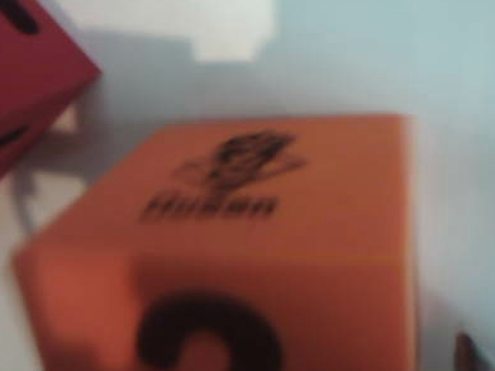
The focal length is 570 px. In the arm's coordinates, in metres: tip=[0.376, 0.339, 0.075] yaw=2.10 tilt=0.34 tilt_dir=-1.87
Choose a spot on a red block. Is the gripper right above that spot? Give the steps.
Red block: at (1, 67)
Going straight down, the gripper lands at: (327, 253)
Gap right in the picture: about -0.056 m
Gap up in the picture: about 0.041 m
Picture right, in the arm's axes = (cos(yaw), sin(yaw)) = (cos(2.10), sin(2.10)) = (-0.505, 0.863)
Picture up, in the arm's axes = (-sin(yaw), cos(yaw)) = (-0.863, -0.505)
Move = gap right * picture right + gap up * picture up = -0.056 * (-0.505, 0.863) + 0.041 * (-0.863, -0.505) = (-0.007, -0.069) m
Goal = tip + move = (0.376, 0.339) + (-0.007, -0.069) = (0.369, 0.270) m
Length of the move = sqrt((-0.007)^2 + (-0.069)^2) = 0.069 m
Lined up (within 0.02 m)? 0.069 >= 0.02, so no
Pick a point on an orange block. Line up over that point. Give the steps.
Orange block: at (223, 285)
Going straight down, the gripper lands at: (327, 253)
Gap right in the picture: about 0.000 m
Gap up in the picture: about 0.024 m (as if seen from straight overhead; perspective puts the point's pixel below the landing spot)
Picture right, in the arm's axes = (cos(yaw), sin(yaw)) = (cos(2.10), sin(2.10)) = (-0.505, 0.863)
Picture up, in the arm's axes = (-sin(yaw), cos(yaw)) = (-0.863, -0.505)
Move = gap right * picture right + gap up * picture up = 0.000 * (-0.505, 0.863) + 0.024 * (-0.863, -0.505) = (-0.021, -0.012) m
Goal = tip + move = (0.376, 0.339) + (-0.021, -0.012) = (0.355, 0.327) m
Length of the move = sqrt((-0.021)^2 + (-0.012)^2) = 0.024 m
Lined up to begin with (within 0.02 m)? 0.024 >= 0.02, so no
